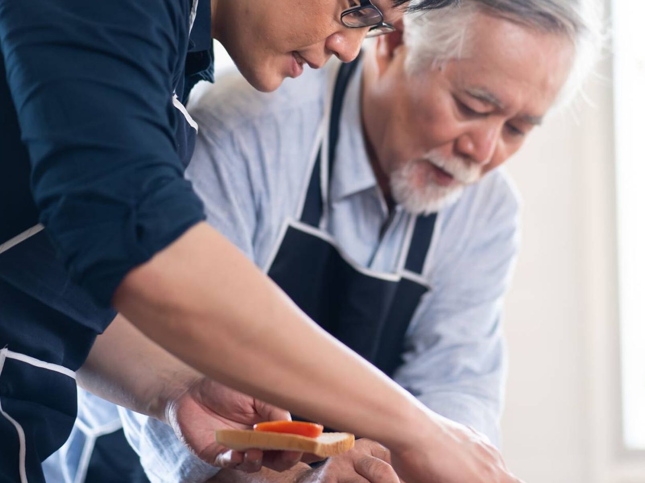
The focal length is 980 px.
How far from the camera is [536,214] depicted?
3.04 m

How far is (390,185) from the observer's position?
1.72 meters

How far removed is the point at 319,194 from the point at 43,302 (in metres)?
0.76

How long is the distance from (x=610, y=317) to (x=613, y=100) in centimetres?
70

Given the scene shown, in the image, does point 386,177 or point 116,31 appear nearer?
point 116,31

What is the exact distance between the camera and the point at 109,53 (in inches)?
27.4

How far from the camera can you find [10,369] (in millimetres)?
928

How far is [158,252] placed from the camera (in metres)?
0.67

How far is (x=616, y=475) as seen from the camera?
300 centimetres

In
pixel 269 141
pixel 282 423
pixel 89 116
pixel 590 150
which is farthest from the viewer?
pixel 590 150

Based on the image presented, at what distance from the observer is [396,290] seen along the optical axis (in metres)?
1.71

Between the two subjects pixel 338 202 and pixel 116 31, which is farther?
pixel 338 202

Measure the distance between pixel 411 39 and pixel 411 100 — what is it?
106mm

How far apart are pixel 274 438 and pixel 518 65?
2.92 ft

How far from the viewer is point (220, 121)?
157cm

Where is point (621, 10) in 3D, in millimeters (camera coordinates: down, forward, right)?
(-781, 3226, 1009)

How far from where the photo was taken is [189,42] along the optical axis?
3.26 feet

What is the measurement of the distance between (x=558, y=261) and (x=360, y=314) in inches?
60.4

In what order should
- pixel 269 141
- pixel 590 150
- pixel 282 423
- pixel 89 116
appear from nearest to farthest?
1. pixel 89 116
2. pixel 282 423
3. pixel 269 141
4. pixel 590 150

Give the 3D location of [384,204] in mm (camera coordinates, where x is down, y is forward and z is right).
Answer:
(-64, 1695, 108)

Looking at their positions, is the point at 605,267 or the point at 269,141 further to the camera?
the point at 605,267

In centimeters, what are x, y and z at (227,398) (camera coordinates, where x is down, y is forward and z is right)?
(18, 117, -11)

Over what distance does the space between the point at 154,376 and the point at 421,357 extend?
2.13 ft
